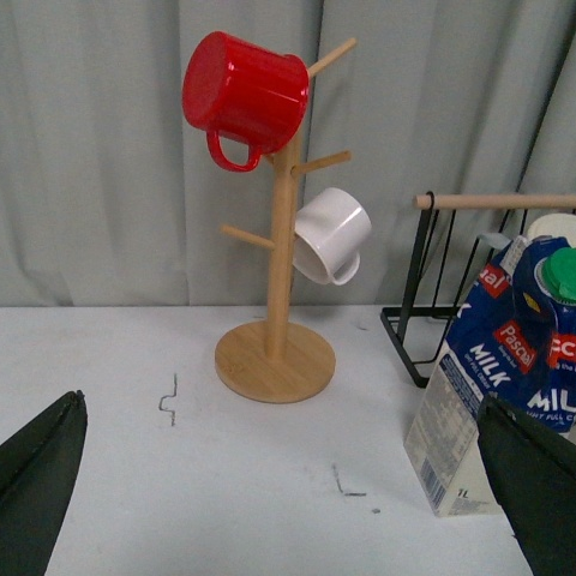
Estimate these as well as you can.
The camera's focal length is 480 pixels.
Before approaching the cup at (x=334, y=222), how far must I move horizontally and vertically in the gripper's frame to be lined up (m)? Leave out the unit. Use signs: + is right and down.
(0.088, 0.091)
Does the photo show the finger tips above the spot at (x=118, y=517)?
yes
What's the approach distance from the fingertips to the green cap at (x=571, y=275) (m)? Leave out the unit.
0.154
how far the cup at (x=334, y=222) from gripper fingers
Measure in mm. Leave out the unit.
356
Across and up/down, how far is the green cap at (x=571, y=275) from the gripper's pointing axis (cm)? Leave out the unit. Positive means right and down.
(18.0, 5.2)
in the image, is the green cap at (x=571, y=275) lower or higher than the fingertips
higher
